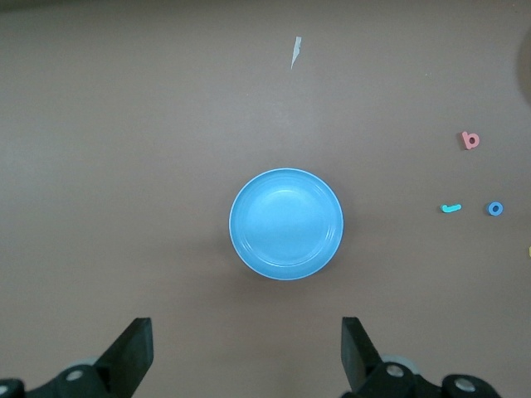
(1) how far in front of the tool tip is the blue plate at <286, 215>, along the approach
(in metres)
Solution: 0.41 metres
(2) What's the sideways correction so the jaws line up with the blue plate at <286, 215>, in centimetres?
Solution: Right by 4 centimetres
